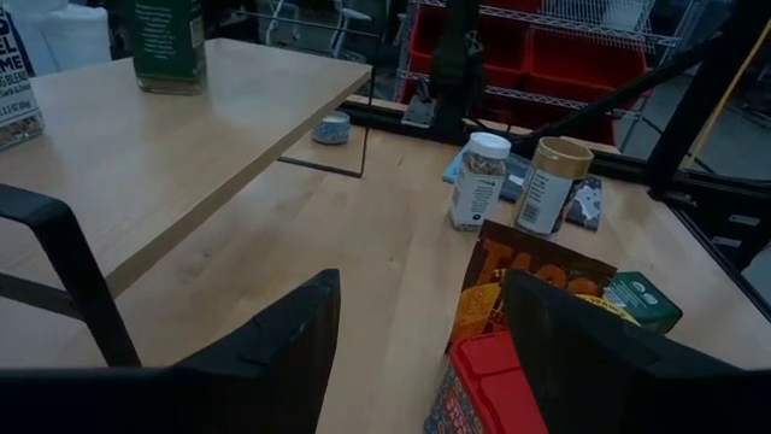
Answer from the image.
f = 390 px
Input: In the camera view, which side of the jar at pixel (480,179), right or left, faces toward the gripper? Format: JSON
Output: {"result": "left"}
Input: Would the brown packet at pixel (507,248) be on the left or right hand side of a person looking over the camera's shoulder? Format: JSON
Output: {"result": "right"}
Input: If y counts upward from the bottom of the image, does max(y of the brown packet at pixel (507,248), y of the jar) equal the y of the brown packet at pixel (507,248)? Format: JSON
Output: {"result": "no"}
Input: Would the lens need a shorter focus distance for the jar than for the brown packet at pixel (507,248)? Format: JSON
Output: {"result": "no"}
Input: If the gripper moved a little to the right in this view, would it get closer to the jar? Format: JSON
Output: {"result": "yes"}
